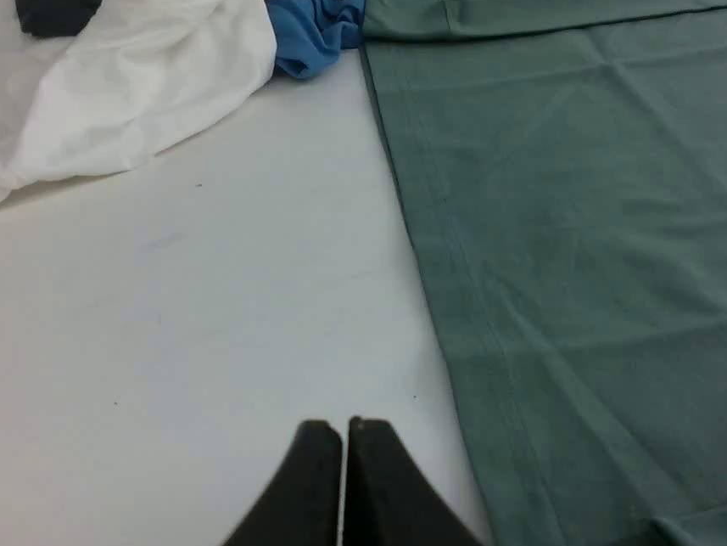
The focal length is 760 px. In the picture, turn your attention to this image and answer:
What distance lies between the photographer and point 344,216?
0.38m

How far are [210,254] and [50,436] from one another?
11.3cm

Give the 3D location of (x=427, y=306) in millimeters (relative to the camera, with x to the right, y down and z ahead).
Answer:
(27, 14, 322)

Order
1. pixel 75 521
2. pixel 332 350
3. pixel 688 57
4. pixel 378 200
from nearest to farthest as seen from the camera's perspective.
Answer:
pixel 75 521, pixel 332 350, pixel 378 200, pixel 688 57

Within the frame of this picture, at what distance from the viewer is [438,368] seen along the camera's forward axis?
295mm

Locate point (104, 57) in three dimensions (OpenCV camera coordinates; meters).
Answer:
(-0.150, -0.125, 0.440)

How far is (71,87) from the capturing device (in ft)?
1.40

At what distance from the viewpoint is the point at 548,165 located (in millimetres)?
391

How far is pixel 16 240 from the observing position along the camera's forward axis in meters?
0.38

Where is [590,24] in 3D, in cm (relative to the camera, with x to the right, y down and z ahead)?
(14.5, -15.9, 50.3)

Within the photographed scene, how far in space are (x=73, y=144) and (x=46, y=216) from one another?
4.4 cm

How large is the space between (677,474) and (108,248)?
0.876ft

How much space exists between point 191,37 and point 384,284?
22.8 centimetres

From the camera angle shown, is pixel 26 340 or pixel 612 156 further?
pixel 612 156

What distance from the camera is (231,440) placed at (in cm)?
27.7

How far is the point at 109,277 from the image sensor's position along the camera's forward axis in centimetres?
35.4

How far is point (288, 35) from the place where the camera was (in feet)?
1.58

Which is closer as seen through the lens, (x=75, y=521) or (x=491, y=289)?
(x=75, y=521)

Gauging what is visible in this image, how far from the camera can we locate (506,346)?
0.30 m

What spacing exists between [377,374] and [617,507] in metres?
0.10

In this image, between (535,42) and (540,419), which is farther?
(535,42)

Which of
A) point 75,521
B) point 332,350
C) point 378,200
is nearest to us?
point 75,521

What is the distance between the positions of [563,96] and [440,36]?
106mm
